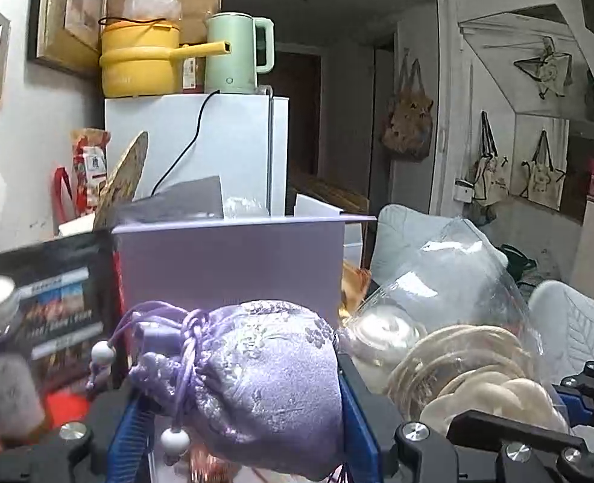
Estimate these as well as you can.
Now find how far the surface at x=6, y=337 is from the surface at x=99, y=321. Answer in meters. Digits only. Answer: 0.142
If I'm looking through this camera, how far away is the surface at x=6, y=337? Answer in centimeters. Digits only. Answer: 16.9
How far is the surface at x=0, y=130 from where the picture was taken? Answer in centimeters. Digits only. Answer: 43.4
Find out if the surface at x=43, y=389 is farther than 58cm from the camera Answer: No.
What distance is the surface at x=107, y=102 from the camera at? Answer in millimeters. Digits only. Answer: 848
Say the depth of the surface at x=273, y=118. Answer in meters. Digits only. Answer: 0.995
